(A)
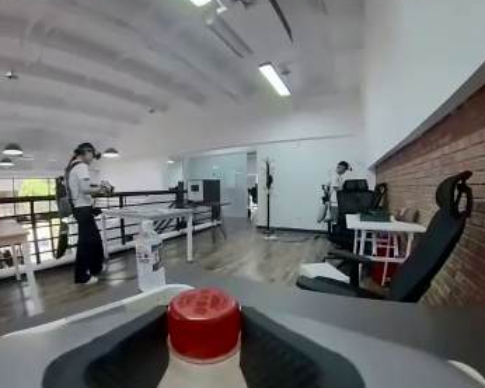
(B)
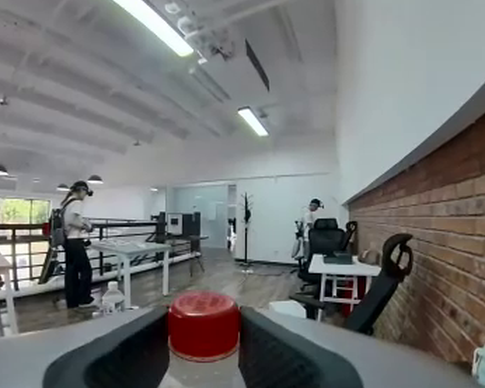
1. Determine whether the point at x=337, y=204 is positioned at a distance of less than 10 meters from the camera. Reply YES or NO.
YES
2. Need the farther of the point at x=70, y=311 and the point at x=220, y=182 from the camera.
The point at x=220, y=182
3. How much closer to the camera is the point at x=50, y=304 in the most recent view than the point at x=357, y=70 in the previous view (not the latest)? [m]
1.65 meters
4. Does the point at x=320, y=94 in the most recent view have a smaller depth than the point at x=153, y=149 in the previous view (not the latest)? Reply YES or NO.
YES
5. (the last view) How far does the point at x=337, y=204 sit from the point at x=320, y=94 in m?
2.33 meters
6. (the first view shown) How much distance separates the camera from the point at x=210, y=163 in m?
5.80 meters
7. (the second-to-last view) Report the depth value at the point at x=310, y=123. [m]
4.70 meters
